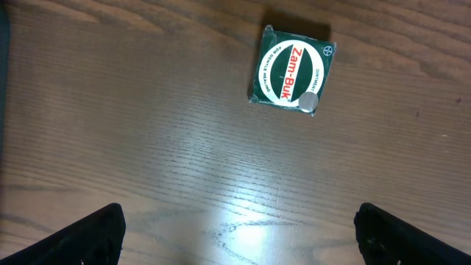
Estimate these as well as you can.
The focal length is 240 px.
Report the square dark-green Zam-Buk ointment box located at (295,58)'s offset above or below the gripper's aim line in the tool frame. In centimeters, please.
4 cm up.
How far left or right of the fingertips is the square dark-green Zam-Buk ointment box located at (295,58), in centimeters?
5 cm to the right.
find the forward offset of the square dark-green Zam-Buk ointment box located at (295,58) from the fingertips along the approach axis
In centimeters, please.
14 cm.
